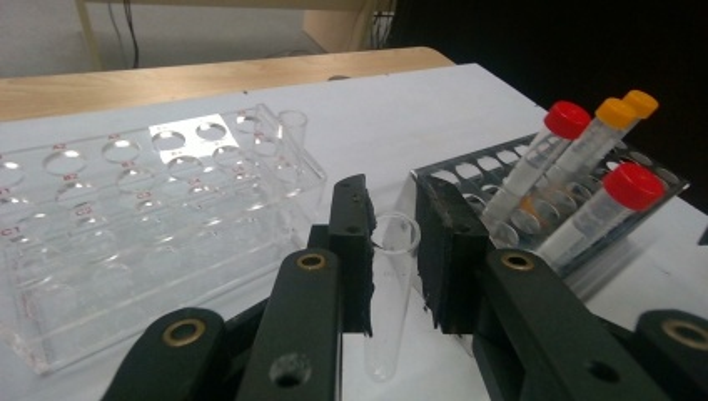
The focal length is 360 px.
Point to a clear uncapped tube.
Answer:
[393, 276]

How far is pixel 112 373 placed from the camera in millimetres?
179

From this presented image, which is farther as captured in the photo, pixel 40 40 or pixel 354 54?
pixel 40 40

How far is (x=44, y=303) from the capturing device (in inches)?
6.27

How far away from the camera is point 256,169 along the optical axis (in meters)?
0.202

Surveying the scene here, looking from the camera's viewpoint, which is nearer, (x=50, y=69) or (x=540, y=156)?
(x=540, y=156)

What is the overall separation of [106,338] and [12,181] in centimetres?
8.8

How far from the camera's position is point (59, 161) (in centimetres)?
17.4

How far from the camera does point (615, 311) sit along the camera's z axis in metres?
0.284

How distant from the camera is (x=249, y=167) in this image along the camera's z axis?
0.660 feet

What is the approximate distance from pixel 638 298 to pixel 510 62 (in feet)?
3.251

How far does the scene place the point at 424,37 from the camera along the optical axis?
137.0 centimetres

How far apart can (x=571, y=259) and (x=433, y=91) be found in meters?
0.338

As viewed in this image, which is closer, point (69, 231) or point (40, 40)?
point (69, 231)

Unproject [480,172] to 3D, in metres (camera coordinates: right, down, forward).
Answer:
(0.085, -0.019, 0.243)

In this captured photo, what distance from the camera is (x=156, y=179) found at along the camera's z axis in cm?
18.0

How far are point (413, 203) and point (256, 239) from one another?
9.9cm

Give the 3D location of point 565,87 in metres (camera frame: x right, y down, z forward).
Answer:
(0.587, -0.313, 1.000)
